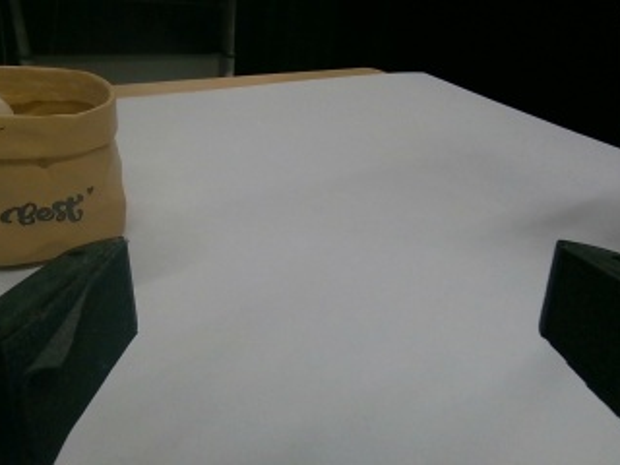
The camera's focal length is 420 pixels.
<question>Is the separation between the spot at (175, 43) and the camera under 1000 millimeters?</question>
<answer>no</answer>
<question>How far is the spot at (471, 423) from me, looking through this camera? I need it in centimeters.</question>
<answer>17.4 centimeters</answer>
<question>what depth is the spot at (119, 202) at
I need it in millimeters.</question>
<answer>218 millimeters</answer>
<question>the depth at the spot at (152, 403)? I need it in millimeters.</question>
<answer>156 millimeters</answer>
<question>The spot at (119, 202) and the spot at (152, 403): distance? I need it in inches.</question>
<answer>4.3 inches</answer>
